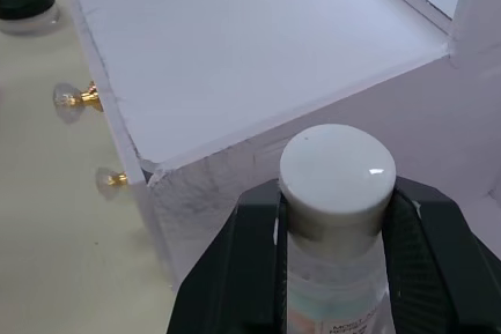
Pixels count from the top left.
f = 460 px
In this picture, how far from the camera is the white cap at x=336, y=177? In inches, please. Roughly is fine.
4 in.
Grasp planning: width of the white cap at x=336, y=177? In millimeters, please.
23 mm.
